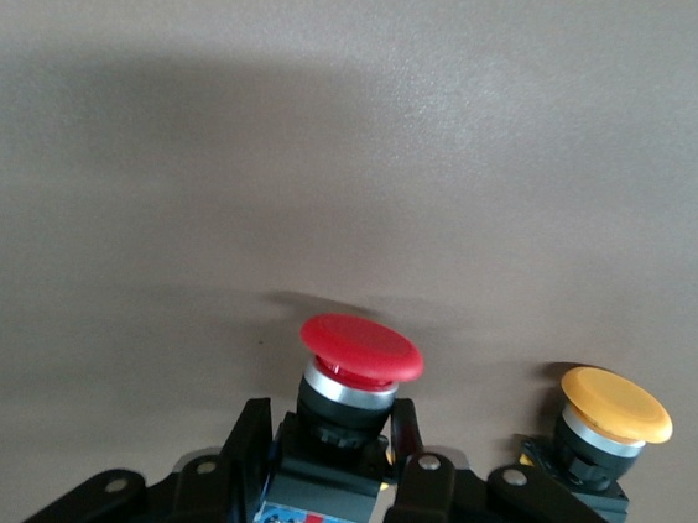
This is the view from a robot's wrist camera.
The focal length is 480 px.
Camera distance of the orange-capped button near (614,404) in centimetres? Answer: 16.6 centimeters
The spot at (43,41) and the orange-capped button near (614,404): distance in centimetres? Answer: 21.5 centimeters
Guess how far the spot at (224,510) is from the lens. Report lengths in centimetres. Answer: 9.5 centimeters
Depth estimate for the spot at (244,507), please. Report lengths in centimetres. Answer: 12.5 centimeters
